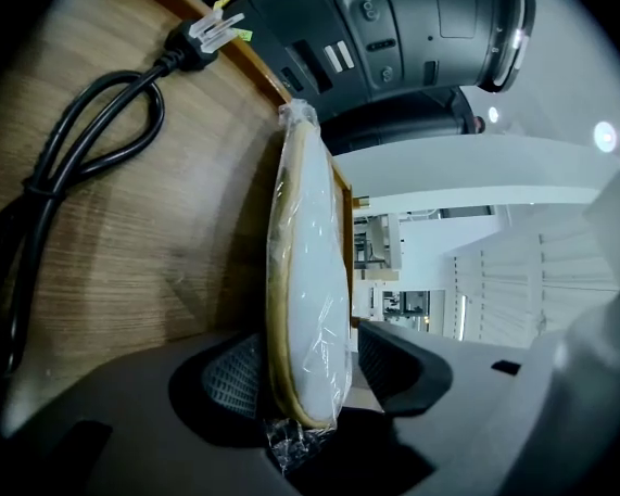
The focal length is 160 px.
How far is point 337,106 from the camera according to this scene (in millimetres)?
537

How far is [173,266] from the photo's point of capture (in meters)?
0.068

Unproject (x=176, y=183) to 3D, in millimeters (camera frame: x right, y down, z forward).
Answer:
(-69, -33, 68)

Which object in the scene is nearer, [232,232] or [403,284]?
[232,232]

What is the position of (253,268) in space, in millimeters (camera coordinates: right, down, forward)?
(-41, 15, 115)

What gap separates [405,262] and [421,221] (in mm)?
1263

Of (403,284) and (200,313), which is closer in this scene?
(200,313)

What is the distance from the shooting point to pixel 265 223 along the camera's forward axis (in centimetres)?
12.6

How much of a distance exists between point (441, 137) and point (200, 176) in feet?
2.636

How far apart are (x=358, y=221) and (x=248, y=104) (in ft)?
4.468

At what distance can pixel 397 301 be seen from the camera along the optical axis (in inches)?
187.97

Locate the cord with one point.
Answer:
(79, 137)

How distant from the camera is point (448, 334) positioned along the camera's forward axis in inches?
137.06

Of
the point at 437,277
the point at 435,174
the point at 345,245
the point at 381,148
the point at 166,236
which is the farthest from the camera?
the point at 437,277

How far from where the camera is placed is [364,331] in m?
0.078

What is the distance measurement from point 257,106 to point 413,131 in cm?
93.7

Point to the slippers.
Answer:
(311,278)

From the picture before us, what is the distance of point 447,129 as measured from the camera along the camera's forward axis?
58.1 centimetres

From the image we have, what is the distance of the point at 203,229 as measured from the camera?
83 millimetres
